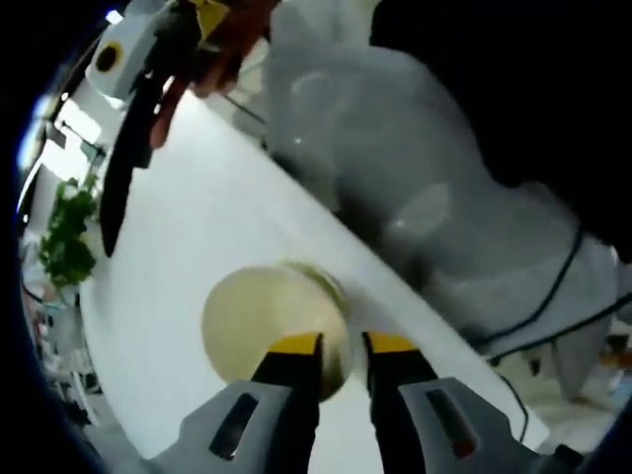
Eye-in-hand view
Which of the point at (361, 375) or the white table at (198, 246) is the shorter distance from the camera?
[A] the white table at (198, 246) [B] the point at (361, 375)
B

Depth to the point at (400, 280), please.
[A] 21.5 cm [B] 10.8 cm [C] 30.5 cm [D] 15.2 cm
A

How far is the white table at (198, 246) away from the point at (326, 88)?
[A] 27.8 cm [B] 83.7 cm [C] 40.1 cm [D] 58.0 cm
A

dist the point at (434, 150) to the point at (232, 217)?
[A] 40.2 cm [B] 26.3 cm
B

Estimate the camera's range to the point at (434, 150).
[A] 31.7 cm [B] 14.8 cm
B

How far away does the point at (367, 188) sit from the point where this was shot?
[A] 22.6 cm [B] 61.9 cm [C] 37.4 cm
A

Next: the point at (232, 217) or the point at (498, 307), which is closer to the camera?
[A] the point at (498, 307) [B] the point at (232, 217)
A

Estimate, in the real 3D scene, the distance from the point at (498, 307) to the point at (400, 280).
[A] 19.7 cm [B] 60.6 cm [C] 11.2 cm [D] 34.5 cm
C

